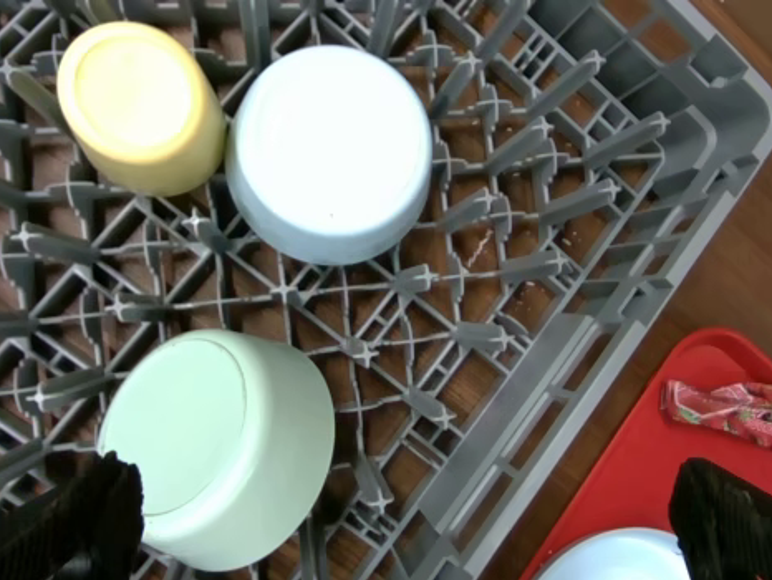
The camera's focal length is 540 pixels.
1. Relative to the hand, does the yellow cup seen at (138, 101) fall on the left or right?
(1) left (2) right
1
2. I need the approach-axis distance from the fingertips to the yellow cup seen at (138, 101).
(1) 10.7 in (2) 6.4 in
2
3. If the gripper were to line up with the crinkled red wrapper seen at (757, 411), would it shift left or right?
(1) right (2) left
1
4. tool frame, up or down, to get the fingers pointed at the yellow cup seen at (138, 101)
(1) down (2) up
2
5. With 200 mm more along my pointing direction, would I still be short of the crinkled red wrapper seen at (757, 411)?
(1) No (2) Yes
2
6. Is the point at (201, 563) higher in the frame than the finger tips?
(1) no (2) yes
1
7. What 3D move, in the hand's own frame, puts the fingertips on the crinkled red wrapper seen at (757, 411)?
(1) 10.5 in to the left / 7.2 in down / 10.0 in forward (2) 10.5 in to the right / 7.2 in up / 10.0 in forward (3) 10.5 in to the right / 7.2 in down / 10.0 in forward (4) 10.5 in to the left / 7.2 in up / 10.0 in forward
3
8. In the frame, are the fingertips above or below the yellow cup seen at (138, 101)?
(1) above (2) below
2
